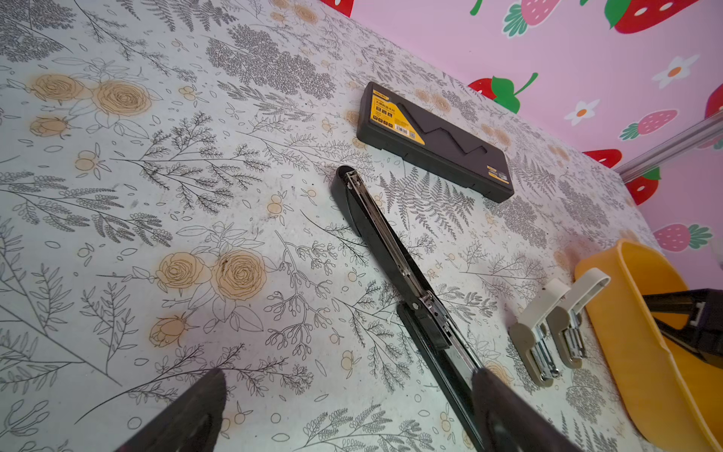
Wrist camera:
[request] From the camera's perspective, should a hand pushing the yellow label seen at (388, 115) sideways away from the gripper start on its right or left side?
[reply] left
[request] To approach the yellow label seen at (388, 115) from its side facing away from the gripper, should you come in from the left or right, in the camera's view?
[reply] right
